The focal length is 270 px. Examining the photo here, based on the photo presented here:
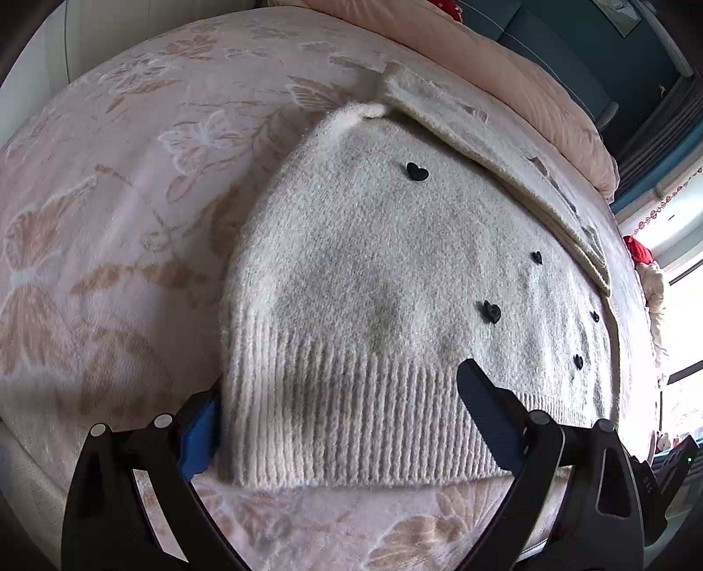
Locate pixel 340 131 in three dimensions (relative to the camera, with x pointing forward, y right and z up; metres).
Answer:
(0.184, -0.007, 0.119)

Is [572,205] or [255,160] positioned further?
[572,205]

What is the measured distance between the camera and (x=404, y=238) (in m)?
0.16

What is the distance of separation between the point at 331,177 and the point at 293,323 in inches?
3.73

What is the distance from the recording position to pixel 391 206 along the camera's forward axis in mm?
169

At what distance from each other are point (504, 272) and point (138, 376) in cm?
24.3

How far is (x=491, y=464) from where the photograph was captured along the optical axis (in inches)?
4.47

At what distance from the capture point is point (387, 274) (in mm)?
143

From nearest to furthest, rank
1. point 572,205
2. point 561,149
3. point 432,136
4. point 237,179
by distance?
point 237,179, point 432,136, point 572,205, point 561,149

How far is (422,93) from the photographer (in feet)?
0.90

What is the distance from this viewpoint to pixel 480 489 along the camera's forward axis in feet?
0.39

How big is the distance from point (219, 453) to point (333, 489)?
0.05 meters

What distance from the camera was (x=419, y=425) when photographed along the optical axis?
0.11 metres

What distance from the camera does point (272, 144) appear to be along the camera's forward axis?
0.17 meters

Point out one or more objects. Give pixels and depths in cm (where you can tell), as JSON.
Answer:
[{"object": "small cream knit sweater", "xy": [374, 286], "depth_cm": 13.7}, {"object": "window", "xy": [677, 263]}, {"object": "pink butterfly bedspread", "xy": [110, 219]}, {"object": "pink quilt", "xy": [505, 66]}]

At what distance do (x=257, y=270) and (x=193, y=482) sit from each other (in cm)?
9.9

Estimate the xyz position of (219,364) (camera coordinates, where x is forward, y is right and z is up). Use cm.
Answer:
(10.1, -5.4, -3.3)

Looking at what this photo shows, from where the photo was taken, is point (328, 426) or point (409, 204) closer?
point (328, 426)
